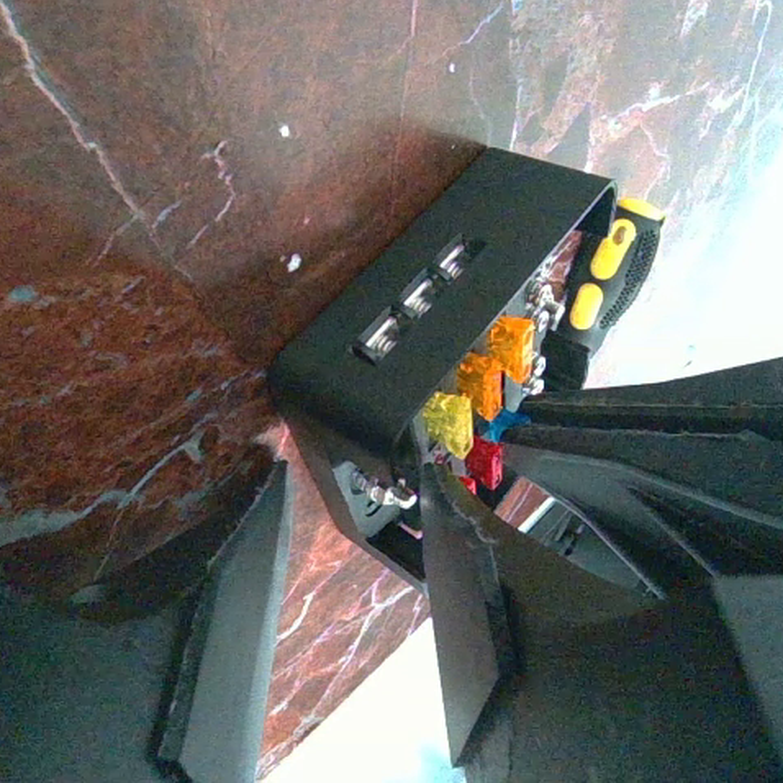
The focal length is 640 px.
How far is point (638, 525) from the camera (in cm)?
15.1
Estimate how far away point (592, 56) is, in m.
0.182
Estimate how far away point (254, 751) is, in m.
0.109
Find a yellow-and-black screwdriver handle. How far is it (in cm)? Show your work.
Location: (611, 266)
Opposite edges: (575, 257), (641, 286)
Apparent size = √((641 − 575)² + (286 − 257)²) = 72 px
Actual size ≈ 2.6 cm
Distance = focal length × actual size / apparent size = 640 × 2.6 / 72 = 23.1 cm
